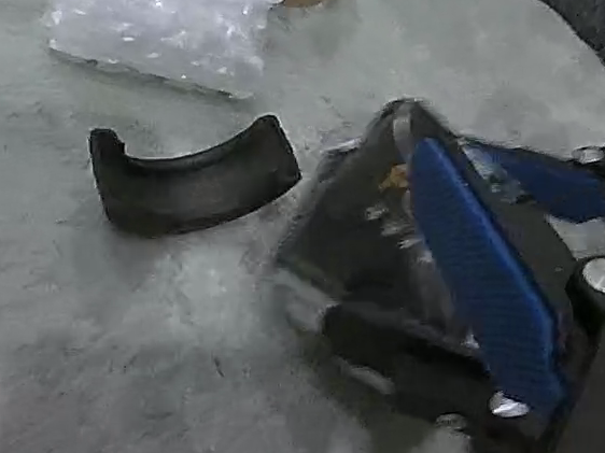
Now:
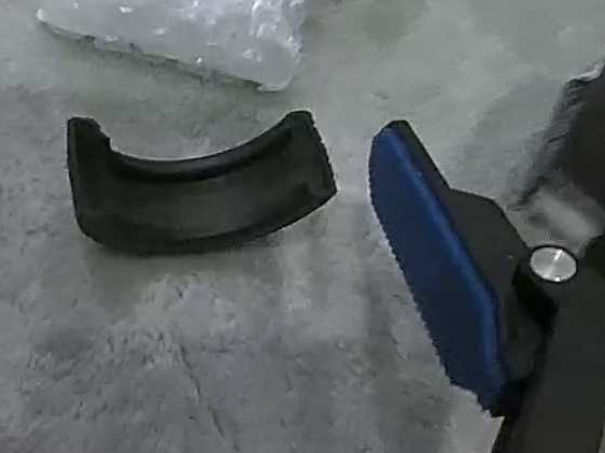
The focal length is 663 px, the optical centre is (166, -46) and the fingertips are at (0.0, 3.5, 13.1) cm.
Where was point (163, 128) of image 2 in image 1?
[157, 132]
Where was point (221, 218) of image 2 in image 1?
[210, 203]
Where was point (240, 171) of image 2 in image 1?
[223, 164]
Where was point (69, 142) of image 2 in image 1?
[92, 148]
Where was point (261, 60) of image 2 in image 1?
[232, 75]
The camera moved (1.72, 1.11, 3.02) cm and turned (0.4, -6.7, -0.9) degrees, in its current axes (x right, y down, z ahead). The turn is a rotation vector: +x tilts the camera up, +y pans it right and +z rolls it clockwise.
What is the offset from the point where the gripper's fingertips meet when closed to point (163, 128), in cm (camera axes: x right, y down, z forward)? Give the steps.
In image 1: (157, 132)
Lens distortion: small
Corrected for the turn = (157, 132) rotated by (-0.4, 6.7, 0.9) degrees = (232, 138)
Disparity in x = 232 - 163 = 69 px
Pixels from centre = 232 - 166 = 66 px
Depth = (focal length × move right - pixels from centre × move ahead) / disparity = (663 × 1.72 - 66 × 3.02) / 69 = (1140.36 - 199.32) / 69 = 941.04 / 69 = 13.6 cm
Right of the camera = (x - centre x) × depth / focal length = (163 - 166) × 13.6 / 663 = -0.1 cm
Down from the camera = (y - centre y) × depth / focal length = (128 - (-46)) × 13.6 / 663 = 3.6 cm
Offset = (right, down, depth) - fingertips = (-0.1, 3.6, 13.6) - (0.0, 3.5, 13.1) = (-0.1, 0.1, 0.5) cm
Would the fingertips close on that exact spot? yes
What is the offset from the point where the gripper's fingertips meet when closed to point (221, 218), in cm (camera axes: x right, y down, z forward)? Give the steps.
In image 1: (210, 203)
Lens distortion: noticeable, but triangulation still works here
Corrected for the turn = (210, 203) rotated by (-0.4, 6.7, 0.9) degrees = (285, 213)
Disparity in x = 285 - 221 = 64 px
Pixels from centre = 285 - 166 = 119 px
Depth = (focal length × move right - pixels from centre × move ahead) / disparity = (663 × 1.72 - 119 × 3.02) / 64 = (1140.36 - 359.38) / 64 = 780.98 / 64 = 12.2 cm
Right of the camera ≈ 1.1 cm
Down from the camera ≈ 5.2 cm
Offset = (right, down, depth) - fingertips = (1.1, 5.2, 12.2) - (0.0, 3.5, 13.1) = (1.1, 1.7, -0.9) cm
Would the fingertips close on that exact spot? maybe
